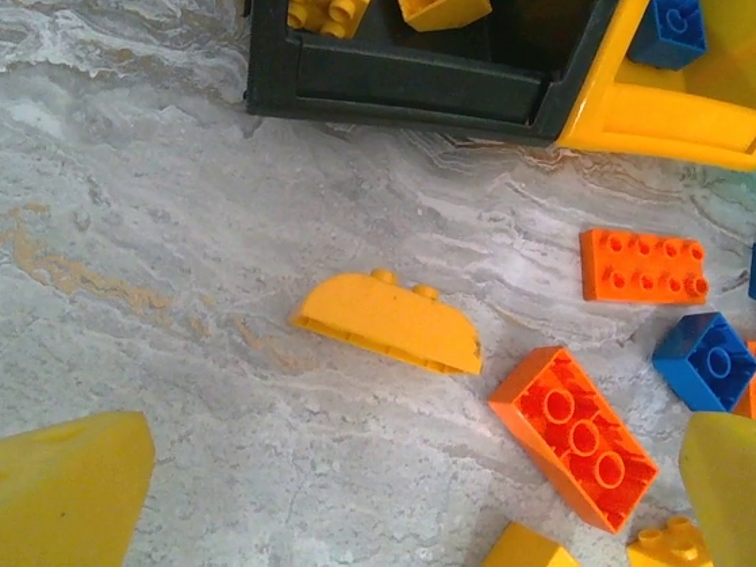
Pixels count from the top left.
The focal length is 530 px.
### To avoid crossing, the arm entering from the image's left edge should take which object, the orange brick at (637, 268) or the curved yellow lego at (364, 310)?
the curved yellow lego

### Does the yellow-orange container at (728, 110) come before or after the image centre in a right-to-left scan?
before

### Should a hand pushing the orange brick at (637, 268) toward the gripper rest on its right side, camera's view?
yes

